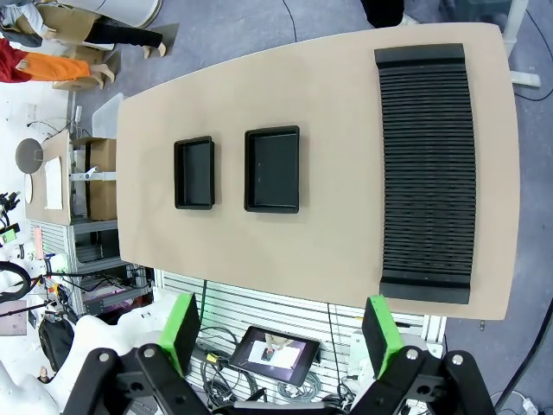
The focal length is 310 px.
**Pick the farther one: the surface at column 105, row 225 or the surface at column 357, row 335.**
the surface at column 105, row 225

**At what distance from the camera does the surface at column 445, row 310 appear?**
21.2 in

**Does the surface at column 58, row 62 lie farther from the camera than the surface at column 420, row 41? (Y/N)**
Y

